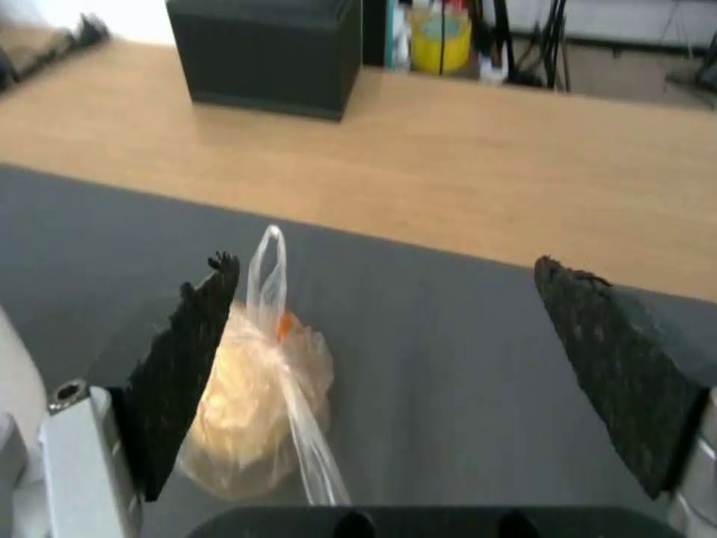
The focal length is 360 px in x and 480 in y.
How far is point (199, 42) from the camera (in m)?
0.43
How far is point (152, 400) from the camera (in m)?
0.08
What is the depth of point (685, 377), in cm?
7.2
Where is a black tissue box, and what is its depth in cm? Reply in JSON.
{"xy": [268, 53], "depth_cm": 42.1}
